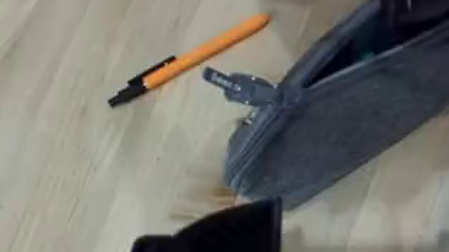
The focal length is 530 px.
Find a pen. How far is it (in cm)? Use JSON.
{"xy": [191, 57], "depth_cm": 42.1}
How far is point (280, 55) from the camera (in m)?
0.423
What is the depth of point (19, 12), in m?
0.455
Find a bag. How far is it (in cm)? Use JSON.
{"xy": [381, 86], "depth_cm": 33.3}
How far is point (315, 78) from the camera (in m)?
0.317
